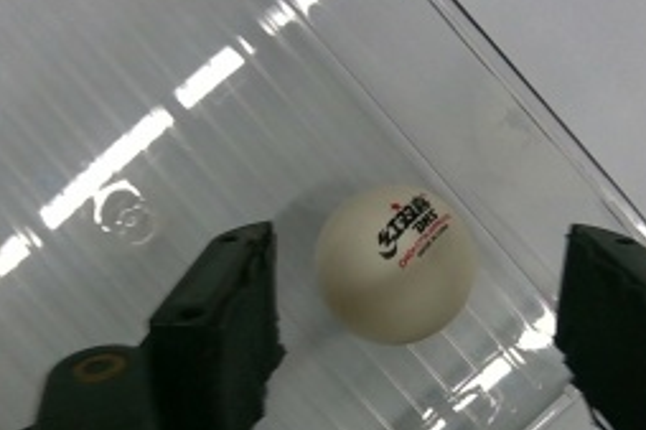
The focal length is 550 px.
1. With the gripper opened to 0.018 meters, will the white table tennis ball @ <398, 255> fit between the fingers?
No
2. What's the z-distance of the white table tennis ball @ <398, 255> from the camera, in m?
About 0.135 meters
